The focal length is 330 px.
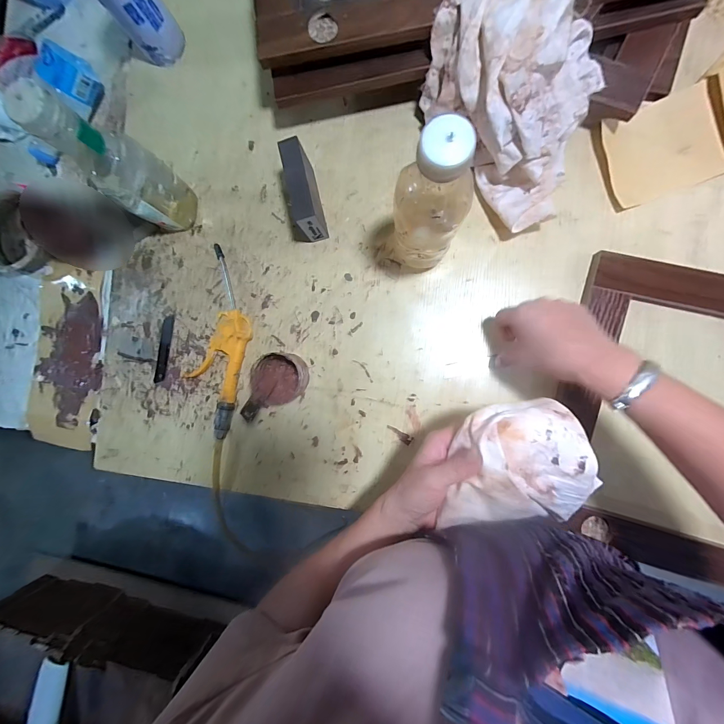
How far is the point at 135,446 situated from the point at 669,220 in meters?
0.775

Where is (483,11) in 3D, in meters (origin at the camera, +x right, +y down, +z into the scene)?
(0.117, -0.337, 0.317)

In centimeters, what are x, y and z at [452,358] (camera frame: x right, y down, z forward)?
(11.9, -0.4, 43.2)

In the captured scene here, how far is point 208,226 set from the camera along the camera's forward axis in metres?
0.468

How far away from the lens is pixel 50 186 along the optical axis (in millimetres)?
498

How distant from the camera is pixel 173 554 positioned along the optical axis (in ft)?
4.895

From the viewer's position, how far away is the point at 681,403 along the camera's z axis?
251mm

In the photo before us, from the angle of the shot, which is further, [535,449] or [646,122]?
[646,122]

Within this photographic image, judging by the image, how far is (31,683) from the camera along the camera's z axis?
1.124 m

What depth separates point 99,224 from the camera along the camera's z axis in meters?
0.487

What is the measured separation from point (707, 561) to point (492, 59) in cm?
59.0

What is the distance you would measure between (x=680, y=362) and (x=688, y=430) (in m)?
0.215

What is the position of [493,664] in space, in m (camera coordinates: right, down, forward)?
(0.079, 0.182, 0.198)

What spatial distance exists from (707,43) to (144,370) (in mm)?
835

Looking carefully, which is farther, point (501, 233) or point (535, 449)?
point (501, 233)

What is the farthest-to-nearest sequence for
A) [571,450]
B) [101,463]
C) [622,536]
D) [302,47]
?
[101,463] > [622,536] > [302,47] > [571,450]

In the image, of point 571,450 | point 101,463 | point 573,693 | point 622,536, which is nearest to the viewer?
point 573,693

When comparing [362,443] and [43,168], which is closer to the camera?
[362,443]

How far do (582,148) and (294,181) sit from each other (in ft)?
1.187

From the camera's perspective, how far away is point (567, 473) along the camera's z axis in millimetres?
276

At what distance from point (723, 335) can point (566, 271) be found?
188 mm

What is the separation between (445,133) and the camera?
0.226 metres

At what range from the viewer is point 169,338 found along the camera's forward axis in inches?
18.86
